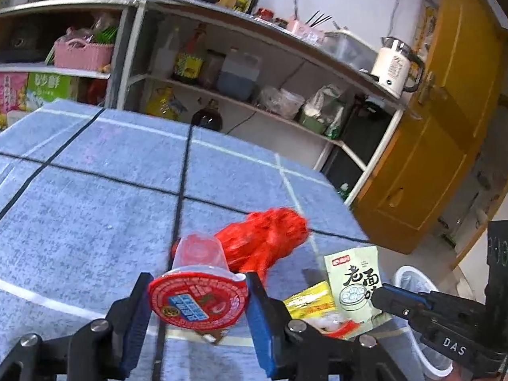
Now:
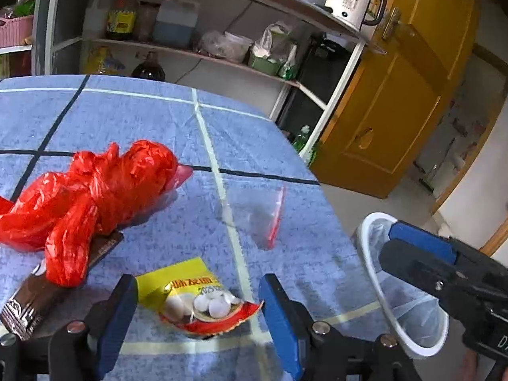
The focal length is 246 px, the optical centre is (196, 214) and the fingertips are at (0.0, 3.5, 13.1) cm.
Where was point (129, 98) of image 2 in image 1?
[233, 157]
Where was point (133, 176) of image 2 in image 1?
[288, 234]
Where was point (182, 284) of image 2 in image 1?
[310, 309]
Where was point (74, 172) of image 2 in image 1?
[256, 225]
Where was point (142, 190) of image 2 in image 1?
[291, 244]
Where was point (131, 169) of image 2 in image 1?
[287, 229]
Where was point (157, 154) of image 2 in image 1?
[300, 221]
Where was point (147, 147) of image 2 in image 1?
[292, 214]
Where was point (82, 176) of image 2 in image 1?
[261, 229]
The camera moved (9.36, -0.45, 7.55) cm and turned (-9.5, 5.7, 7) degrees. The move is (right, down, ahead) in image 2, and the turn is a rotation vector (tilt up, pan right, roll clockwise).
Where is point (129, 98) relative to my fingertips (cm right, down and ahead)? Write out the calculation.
Match in image 1: (233, 157)
Lens distortion: too large to triangulate
Depth ~ 29.2 cm
Right of the camera ~ -8.9 cm
Down from the camera ~ -15.3 cm
Offset = (right, down, depth) - fingertips = (-8.9, -15.3, 29.2) - (0.0, 3.5, 13.1) = (-8.9, -18.8, 16.1) cm
Between the fingers? no
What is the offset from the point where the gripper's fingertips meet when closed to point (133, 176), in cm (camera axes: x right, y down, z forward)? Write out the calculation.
Match in image 1: (288, 234)
Lens distortion: small
With the camera's turn undone = (288, 234) rotated by (9.5, -5.7, -7) degrees = (261, 184)
Disparity in x = 261 - 133 = 128 px
Pixels from centre = 261 - 196 = 65 px
Depth = (focal length * move right - pixels from centre * move ahead) / disparity = (246 * 9.36 - 65 * 7.55) / 128 = (2302.56 - 490.75) / 128 = 1811.81 / 128 = 14.2 cm
Right of the camera = (x - centre x) * depth / focal length = (133 - 196) * 14.2 / 246 = -3.6 cm
Down from the camera = (y - centre y) * depth / focal length = (176 - 214) * 14.2 / 246 = -2.2 cm
Offset = (right, down, depth) - fingertips = (-3.6, -2.2, 14.2) - (0.0, 3.5, 13.1) = (-3.6, -5.7, 1.1) cm
Between the fingers? no
